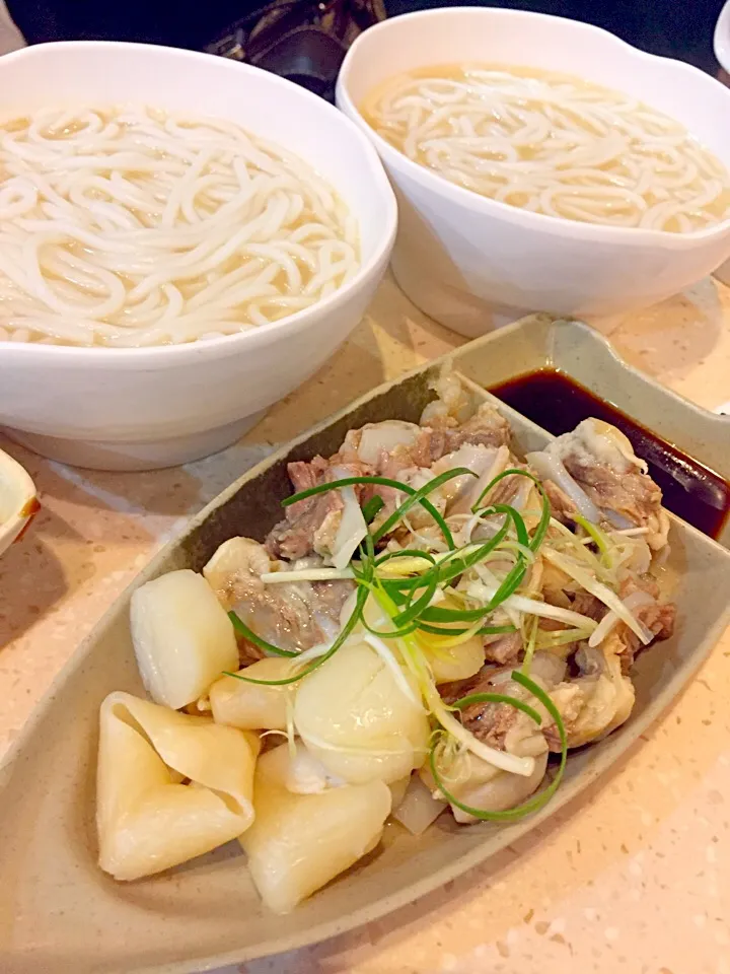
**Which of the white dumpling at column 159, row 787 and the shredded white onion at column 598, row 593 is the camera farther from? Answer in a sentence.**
The shredded white onion sits farther back.

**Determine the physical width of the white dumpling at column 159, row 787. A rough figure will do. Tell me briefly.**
About 40 millimetres across.

